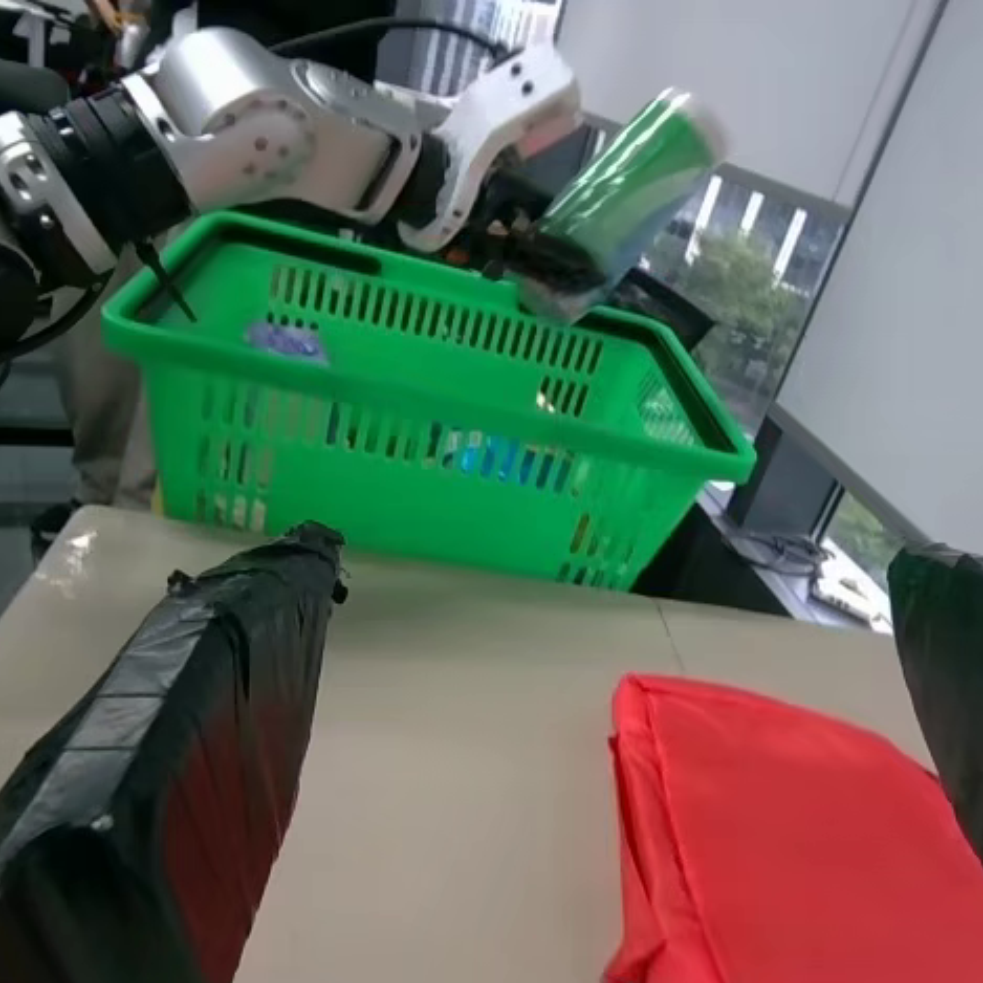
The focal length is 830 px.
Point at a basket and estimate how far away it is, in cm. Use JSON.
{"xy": [432, 422], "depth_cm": 48.5}
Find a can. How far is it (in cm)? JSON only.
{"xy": [629, 168], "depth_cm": 45.0}
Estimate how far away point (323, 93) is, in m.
0.344
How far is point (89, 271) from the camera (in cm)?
33.0
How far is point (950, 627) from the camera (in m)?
0.087
